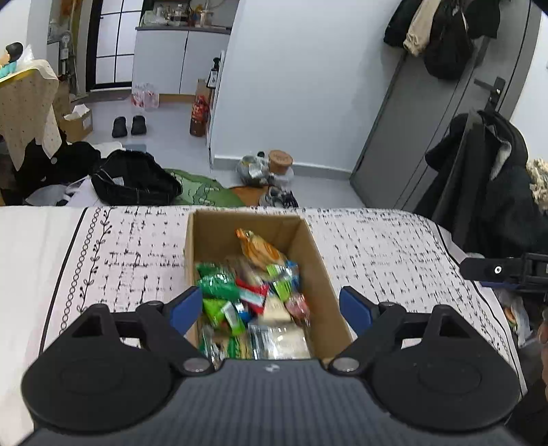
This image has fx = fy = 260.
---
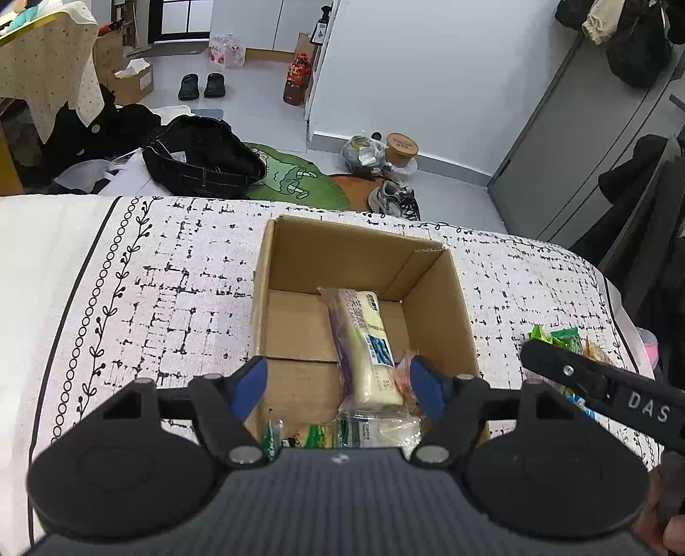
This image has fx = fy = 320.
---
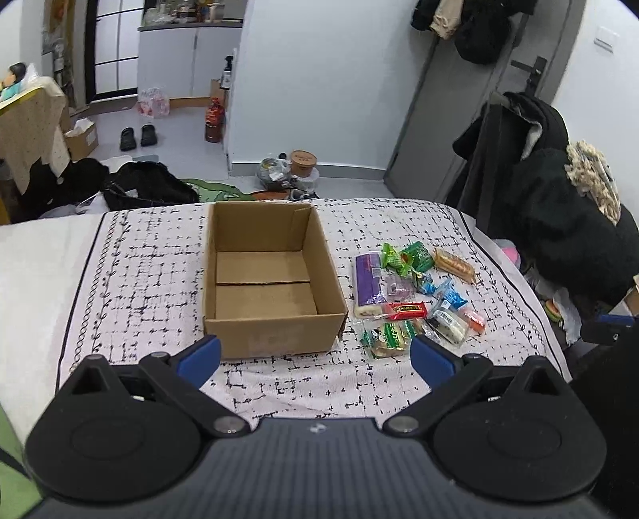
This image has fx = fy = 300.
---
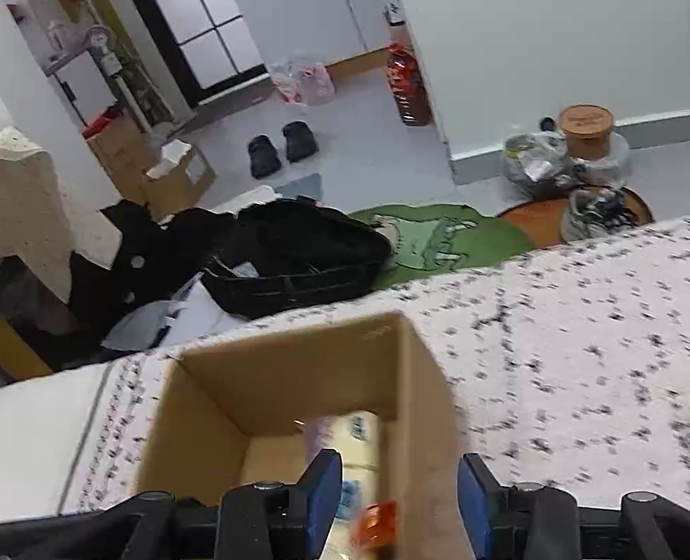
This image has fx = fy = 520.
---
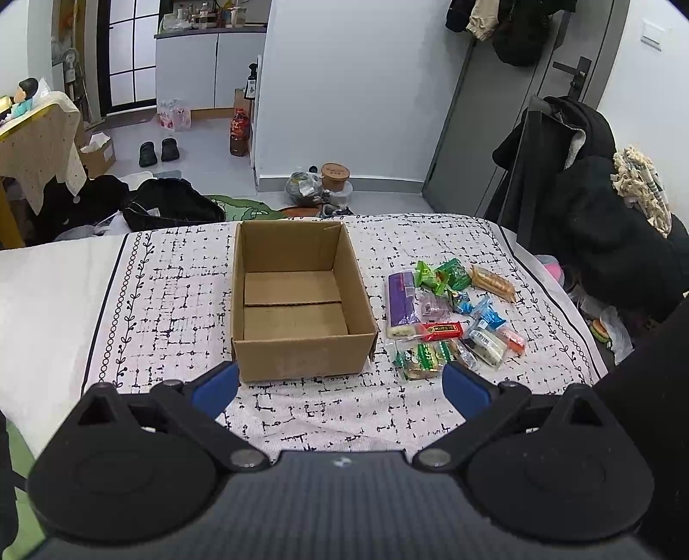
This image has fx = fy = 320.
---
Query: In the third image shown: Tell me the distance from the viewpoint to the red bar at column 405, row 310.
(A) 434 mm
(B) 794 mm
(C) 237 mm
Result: (A)
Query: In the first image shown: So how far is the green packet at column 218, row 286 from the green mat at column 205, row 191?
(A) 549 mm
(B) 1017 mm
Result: (B)
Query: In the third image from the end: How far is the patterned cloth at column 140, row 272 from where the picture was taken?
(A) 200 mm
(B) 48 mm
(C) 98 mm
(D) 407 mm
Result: (D)
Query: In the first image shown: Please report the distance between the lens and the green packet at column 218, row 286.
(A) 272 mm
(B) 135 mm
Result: (A)
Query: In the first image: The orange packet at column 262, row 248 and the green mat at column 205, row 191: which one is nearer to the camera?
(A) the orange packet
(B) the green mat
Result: (A)
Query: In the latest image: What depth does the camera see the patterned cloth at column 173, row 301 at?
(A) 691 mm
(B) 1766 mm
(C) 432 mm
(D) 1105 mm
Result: (C)
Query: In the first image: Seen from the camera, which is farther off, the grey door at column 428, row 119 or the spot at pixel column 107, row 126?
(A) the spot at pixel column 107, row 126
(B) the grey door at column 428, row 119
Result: (A)
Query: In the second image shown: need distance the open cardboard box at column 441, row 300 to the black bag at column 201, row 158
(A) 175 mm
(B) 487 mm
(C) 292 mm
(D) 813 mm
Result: (D)
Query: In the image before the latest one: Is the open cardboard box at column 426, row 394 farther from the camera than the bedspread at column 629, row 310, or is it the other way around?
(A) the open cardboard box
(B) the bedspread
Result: (B)
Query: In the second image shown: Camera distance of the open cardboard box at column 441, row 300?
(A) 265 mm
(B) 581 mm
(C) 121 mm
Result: (A)
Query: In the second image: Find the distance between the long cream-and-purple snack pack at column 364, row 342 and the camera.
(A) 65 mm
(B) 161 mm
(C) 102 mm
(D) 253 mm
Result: (D)
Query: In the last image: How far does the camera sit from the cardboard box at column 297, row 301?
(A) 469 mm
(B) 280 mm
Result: (A)
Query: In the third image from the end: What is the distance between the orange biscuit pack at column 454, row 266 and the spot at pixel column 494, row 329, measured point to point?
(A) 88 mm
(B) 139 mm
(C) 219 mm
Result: (B)
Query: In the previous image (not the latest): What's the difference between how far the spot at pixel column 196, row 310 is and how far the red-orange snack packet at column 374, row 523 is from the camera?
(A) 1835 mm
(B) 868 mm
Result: (B)
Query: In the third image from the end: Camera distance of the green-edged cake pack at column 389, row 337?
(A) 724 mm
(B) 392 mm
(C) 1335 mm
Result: (B)
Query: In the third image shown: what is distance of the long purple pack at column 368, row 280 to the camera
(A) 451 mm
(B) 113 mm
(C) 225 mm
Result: (A)
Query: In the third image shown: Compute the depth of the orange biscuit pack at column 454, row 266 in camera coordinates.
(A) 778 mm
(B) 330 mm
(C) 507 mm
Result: (C)
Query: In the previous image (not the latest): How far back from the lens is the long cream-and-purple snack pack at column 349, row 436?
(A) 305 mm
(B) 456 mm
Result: (A)
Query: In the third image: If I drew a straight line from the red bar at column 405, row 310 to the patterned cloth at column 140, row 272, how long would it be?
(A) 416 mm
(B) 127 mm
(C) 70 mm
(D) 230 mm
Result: (A)
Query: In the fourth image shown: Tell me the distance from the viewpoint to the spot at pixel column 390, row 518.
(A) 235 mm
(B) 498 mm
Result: (A)
